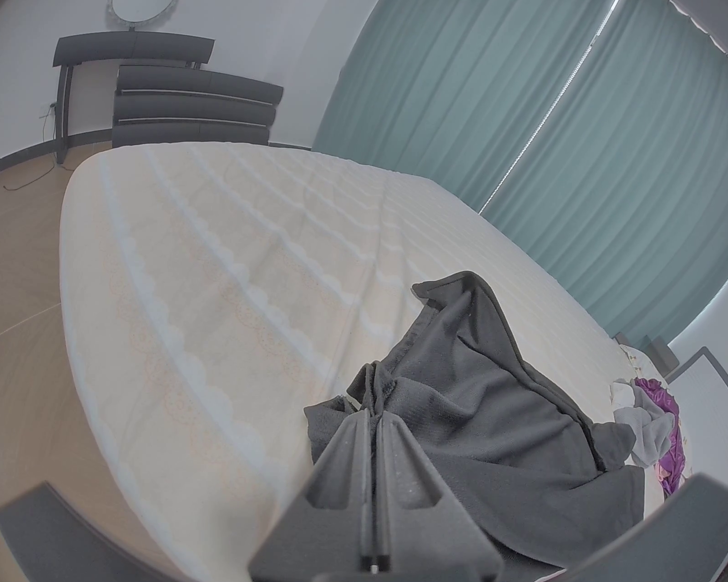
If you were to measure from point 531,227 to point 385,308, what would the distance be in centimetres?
150.5

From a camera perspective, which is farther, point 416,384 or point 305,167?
point 305,167

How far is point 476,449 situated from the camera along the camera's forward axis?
15.3 centimetres

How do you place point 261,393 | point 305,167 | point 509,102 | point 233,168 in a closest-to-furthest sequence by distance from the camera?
point 261,393
point 233,168
point 305,167
point 509,102

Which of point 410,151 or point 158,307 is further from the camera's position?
point 410,151

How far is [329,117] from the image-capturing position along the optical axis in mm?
1836

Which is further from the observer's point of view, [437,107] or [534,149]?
[437,107]

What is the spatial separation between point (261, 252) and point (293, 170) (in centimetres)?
28.6

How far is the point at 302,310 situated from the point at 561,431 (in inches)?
13.19

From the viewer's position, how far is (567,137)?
0.943 m

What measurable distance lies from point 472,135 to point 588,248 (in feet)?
3.382

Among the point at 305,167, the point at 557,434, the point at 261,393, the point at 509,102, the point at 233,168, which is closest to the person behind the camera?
the point at 261,393

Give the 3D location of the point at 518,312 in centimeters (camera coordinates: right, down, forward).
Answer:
(31.1, 4.1, 41.9)

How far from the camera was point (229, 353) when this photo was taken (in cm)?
14.9

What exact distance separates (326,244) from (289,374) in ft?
0.576

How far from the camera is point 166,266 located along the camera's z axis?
0.169 metres

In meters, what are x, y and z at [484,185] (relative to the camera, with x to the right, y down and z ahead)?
(0.777, -0.693, 1.346)

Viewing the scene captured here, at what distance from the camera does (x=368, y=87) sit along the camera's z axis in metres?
1.535

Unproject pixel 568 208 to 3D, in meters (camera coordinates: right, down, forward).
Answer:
(1.221, -0.512, 1.085)

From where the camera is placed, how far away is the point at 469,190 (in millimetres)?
1417

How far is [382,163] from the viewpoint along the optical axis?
1.717 meters

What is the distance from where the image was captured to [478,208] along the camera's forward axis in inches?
55.89

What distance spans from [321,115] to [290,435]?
7.982ft
